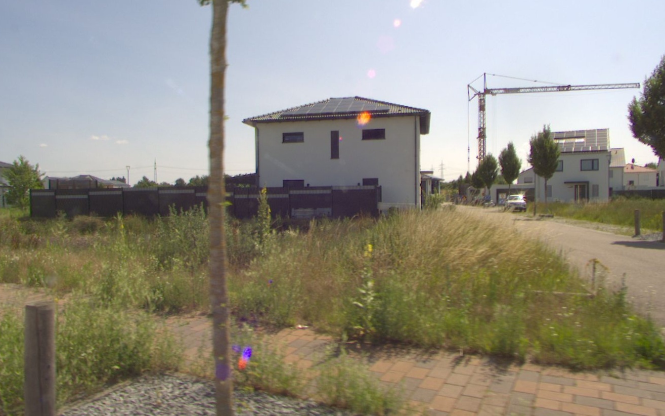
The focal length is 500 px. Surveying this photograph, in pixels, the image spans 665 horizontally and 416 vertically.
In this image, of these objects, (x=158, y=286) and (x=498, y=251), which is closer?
(x=158, y=286)

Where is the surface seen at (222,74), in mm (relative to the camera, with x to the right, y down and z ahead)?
(-590, -685, 2623)

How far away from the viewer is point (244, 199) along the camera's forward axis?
2943 cm

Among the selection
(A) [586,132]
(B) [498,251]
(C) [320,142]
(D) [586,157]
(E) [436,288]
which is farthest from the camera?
(A) [586,132]

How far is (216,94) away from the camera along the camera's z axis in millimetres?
2624

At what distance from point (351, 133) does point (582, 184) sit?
39.4m

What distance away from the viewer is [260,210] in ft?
30.3

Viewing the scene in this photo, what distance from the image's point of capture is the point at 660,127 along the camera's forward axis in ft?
55.9

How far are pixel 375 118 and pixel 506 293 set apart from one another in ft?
84.3

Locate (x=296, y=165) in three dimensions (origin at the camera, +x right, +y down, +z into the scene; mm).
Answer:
(-2413, -2692, 32498)

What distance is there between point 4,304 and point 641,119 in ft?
62.6

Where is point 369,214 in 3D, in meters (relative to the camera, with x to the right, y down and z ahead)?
(1.87, 0.34, 26.07)

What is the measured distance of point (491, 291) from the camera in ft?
20.3

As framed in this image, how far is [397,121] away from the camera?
31302 mm

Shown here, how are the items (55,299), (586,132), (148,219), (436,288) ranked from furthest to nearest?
1. (586,132)
2. (148,219)
3. (55,299)
4. (436,288)

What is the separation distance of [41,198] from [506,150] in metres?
40.9

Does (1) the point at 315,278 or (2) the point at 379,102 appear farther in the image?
(2) the point at 379,102

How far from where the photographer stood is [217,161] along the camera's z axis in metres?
2.68

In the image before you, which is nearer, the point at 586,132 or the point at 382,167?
the point at 382,167

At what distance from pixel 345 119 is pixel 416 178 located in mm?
5767

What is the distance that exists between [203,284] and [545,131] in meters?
33.0

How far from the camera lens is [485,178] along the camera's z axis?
64805 mm

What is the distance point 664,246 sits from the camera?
1509 centimetres
